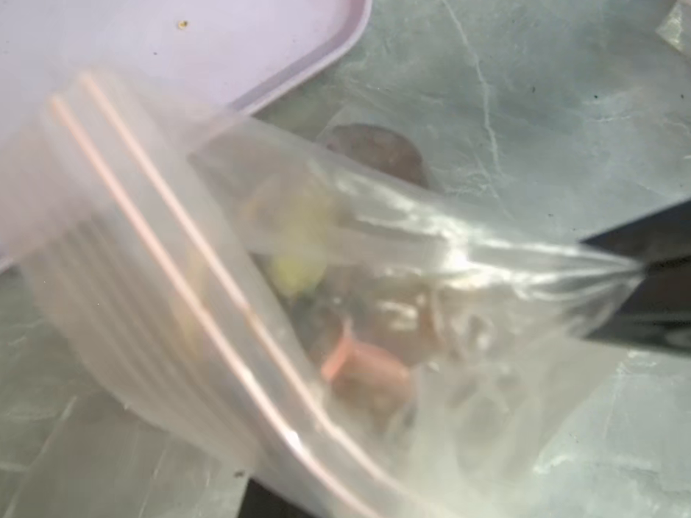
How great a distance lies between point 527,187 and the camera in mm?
210

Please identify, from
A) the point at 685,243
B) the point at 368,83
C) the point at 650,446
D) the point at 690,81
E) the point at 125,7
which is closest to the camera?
the point at 685,243

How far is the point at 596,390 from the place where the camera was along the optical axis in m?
0.207

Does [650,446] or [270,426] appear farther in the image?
[650,446]

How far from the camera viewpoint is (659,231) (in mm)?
76

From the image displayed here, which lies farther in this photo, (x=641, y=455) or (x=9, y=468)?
(x=641, y=455)

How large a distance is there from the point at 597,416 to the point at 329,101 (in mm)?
149

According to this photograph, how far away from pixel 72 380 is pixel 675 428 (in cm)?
22.0

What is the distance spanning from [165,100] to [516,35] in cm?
15.7

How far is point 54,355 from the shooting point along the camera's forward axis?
0.144 m

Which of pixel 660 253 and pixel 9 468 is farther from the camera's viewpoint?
pixel 9 468

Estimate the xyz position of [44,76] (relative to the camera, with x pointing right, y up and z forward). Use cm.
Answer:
(-10.1, 5.6, 14.8)

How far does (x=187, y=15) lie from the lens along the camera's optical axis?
6.60 inches

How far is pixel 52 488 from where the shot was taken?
0.141m

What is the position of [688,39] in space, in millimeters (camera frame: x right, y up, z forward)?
(147, 90, 222)

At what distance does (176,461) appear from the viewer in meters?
0.153

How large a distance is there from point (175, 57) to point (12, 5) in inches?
2.22

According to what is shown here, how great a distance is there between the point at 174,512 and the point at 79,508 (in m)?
0.026

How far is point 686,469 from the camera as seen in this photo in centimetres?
21.6

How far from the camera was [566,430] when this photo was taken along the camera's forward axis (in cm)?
20.0

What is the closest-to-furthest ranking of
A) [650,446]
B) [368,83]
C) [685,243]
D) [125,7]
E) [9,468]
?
[685,243] → [9,468] → [125,7] → [368,83] → [650,446]

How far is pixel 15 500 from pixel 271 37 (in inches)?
6.29

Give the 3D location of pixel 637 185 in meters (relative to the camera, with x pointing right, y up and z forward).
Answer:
(0.126, 0.032, 0.230)
